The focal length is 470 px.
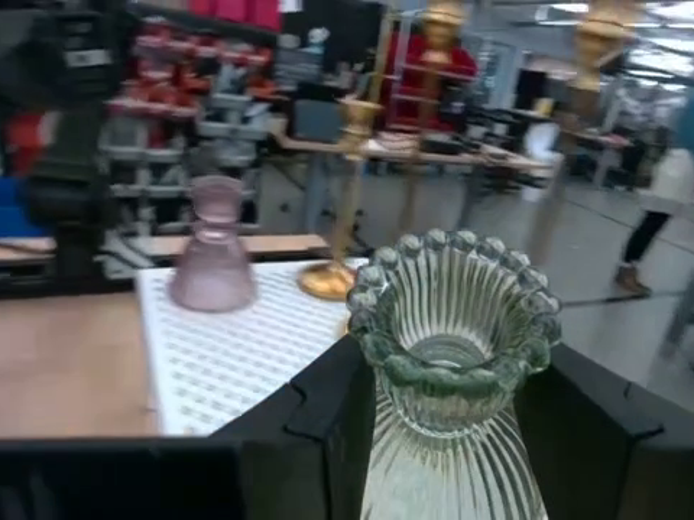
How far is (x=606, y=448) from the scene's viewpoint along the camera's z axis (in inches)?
2.37

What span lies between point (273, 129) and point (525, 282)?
227.7 centimetres

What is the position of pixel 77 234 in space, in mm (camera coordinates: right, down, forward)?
(-326, -31, 602)

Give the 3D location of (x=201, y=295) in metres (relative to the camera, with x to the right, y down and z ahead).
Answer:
(-0.106, 0.026, 0.357)

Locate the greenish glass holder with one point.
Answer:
(450, 363)

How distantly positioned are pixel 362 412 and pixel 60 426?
1.420ft

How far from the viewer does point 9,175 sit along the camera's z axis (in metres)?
2.373

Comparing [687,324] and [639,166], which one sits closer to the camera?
[687,324]

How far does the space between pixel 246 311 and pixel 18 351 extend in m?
0.293

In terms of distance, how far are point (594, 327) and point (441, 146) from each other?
4.476 ft

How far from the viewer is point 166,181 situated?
7.091 feet

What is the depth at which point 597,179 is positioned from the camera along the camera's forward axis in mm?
5359

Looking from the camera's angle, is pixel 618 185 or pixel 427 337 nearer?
pixel 427 337

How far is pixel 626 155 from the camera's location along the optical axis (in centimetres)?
507.2

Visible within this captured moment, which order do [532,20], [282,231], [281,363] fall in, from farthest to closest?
1. [532,20]
2. [282,231]
3. [281,363]

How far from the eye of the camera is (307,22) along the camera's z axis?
15.068 feet

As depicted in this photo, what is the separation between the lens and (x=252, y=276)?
1.261 feet

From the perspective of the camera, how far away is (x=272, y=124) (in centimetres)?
224.9
